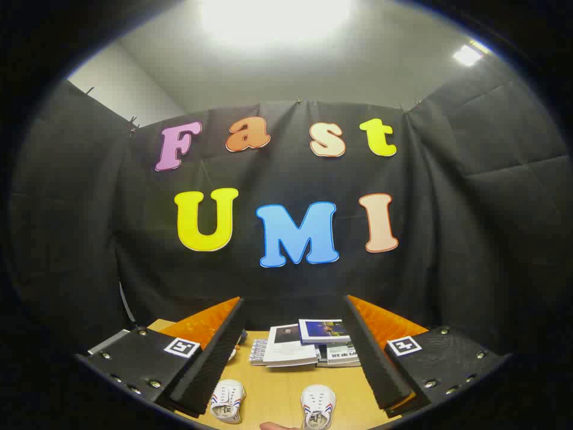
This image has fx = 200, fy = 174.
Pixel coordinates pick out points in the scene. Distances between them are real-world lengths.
Measured point to point, the spot at column 273, row 86 and the spot at column 180, row 165 are 1972mm apart.
Going straight from the spot at column 461, row 189 to the spot at column 246, row 92 covers 2643mm.
Of the spot at column 461, row 189 and the spot at column 180, row 165, the camera is farther from the spot at column 180, row 165.
Seen from the camera, the spot at column 373, row 91 lies at a depth of 1871mm.
Along the camera's viewing axis, the spot at column 246, row 92 is 2090mm out.
